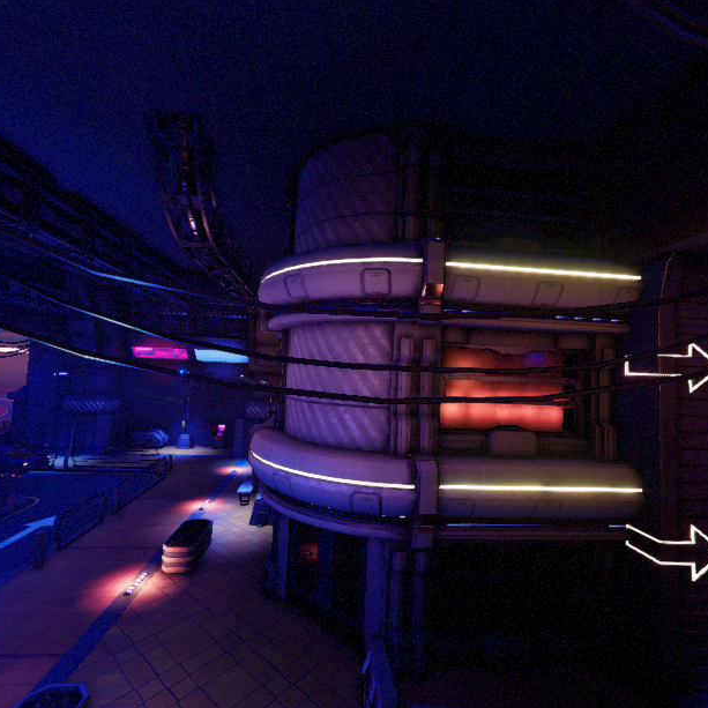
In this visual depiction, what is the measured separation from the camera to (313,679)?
7.90 metres

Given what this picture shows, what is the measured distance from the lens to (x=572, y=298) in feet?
27.0

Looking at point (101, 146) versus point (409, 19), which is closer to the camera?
point (409, 19)

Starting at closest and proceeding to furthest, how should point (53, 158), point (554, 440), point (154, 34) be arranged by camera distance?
point (154, 34) < point (554, 440) < point (53, 158)

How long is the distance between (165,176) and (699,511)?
16969mm

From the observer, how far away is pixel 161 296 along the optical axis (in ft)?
64.3

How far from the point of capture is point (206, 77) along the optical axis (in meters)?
7.91

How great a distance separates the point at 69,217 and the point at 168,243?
286 inches

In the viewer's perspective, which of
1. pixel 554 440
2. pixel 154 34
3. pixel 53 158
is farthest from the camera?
pixel 53 158

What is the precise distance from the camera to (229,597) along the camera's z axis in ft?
34.7

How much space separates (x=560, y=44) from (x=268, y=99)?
19.8 ft

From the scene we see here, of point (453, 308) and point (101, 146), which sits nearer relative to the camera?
point (453, 308)

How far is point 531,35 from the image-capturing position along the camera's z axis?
6.55 meters

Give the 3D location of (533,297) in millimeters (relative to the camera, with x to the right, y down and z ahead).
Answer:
(3974, -1260, 8167)

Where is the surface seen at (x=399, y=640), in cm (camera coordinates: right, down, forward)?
(97, 618, 806)

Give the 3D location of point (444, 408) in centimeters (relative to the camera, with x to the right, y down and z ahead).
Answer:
(219, 131, 898)

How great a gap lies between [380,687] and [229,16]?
1227cm

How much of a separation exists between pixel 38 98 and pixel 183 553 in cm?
1285

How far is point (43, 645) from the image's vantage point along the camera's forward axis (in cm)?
854

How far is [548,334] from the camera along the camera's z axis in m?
9.15

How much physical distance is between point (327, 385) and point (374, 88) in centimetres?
674

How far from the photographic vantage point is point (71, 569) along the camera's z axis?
11625 millimetres

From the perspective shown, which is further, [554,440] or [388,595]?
[554,440]
